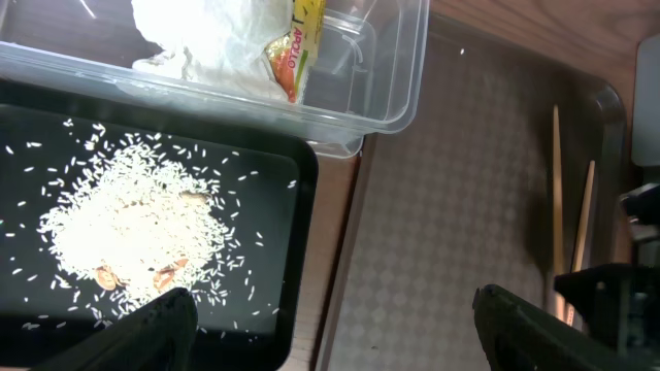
> I need to point straight at the black tray at (35, 107). How much left/right, how much up/down? Roughly is fine.
0.24m to the left / 0.01m up
> How far forward of the tool tip is the black tray at (35, 107), along the tool axis? Roughly is fine.
around 0.19m
